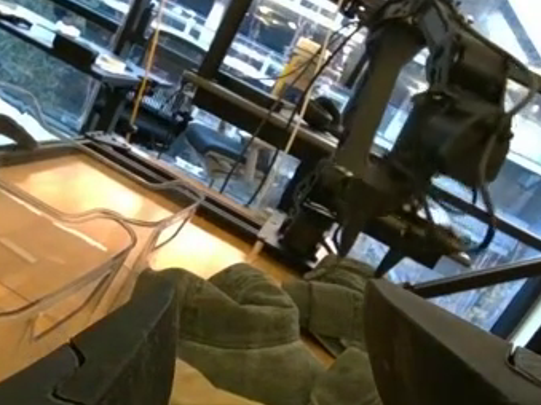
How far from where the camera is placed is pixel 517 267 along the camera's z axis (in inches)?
29.21

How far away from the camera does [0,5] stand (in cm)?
208.7

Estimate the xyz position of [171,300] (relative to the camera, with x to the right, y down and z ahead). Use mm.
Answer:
(-20, 19, 99)

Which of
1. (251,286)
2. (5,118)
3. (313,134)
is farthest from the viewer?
(313,134)

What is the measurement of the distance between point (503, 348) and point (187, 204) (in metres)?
0.729

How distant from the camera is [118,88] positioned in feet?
7.300

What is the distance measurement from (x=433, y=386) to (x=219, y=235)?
2.241ft

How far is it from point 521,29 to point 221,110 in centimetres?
260.3

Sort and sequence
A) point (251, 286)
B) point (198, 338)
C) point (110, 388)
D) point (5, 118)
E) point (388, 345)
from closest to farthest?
point (110, 388)
point (388, 345)
point (198, 338)
point (251, 286)
point (5, 118)

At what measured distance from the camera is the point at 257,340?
42.3 cm

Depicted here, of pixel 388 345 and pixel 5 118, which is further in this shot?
pixel 5 118

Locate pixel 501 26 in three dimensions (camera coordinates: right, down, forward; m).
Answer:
(1.327, -1.021, 3.168)

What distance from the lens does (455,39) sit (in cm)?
57.7

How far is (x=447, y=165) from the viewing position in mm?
517

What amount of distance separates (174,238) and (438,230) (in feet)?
1.021

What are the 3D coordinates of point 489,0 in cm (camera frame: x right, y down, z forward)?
(124.4, -116.1, 314.1)

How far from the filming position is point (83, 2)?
3.416 meters

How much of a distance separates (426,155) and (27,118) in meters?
0.515

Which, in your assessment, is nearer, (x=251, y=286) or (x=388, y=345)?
(x=388, y=345)

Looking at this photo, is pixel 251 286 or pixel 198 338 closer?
pixel 198 338

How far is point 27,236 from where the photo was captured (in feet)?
1.564

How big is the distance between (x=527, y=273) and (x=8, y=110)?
2.392 feet

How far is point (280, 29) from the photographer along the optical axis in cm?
300.9
